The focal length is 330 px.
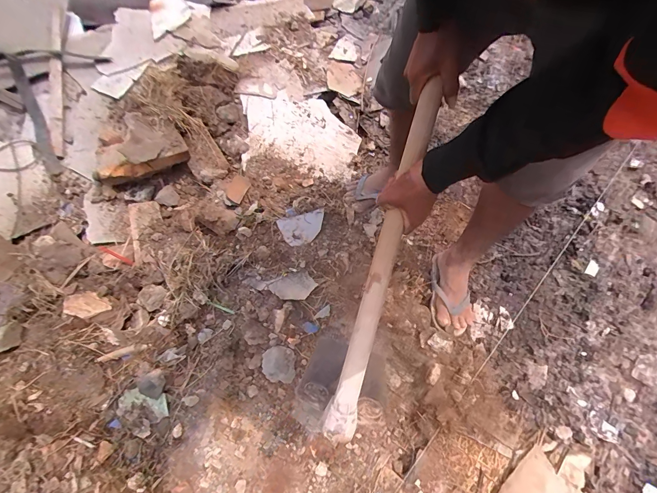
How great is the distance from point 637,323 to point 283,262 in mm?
1049

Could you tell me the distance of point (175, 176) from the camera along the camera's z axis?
1.07 m

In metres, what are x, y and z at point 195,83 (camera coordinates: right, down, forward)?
(-0.457, -0.560, 1.139)

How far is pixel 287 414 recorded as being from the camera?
0.92 m

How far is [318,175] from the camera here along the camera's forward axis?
1.13 metres

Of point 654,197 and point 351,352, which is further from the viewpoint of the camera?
point 654,197

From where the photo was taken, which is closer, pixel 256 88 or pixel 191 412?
pixel 191 412

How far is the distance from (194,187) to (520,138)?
93.2cm

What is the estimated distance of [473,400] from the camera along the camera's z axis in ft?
2.76

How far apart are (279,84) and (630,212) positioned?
4.182 feet

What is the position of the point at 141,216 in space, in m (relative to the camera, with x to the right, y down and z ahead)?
(-0.567, -0.089, 0.999)

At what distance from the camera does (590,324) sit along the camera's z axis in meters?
0.96

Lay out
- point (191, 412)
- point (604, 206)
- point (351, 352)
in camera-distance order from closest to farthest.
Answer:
point (351, 352) < point (191, 412) < point (604, 206)

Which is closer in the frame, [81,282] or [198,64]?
[81,282]

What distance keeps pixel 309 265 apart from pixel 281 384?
351 millimetres

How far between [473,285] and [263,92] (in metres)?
0.97

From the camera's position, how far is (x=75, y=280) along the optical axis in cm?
92.1

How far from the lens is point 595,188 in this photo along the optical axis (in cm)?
112.4

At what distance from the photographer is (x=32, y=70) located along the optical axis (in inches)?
46.01

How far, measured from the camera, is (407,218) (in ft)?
1.75

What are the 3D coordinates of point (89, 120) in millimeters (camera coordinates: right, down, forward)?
(-849, -446, 1170)

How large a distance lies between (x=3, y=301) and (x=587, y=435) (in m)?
1.50

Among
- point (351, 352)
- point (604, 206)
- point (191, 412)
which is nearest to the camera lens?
point (351, 352)
